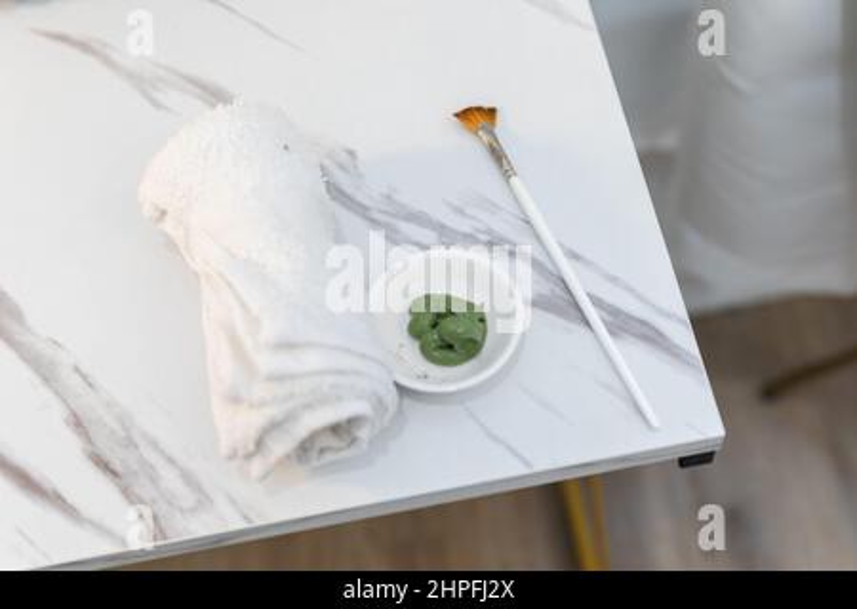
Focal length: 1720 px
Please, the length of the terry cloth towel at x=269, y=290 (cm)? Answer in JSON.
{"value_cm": 17.1}
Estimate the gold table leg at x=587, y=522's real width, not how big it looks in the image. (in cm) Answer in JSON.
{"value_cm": 2.6}
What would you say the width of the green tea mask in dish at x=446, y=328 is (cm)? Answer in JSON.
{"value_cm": 4.0}
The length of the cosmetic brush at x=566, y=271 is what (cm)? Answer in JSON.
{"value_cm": 19.3}
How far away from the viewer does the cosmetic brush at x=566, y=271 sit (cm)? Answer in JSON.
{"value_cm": 85.9}
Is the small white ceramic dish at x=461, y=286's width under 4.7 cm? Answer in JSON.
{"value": false}
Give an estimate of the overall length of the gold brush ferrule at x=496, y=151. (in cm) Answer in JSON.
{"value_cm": 3.1}
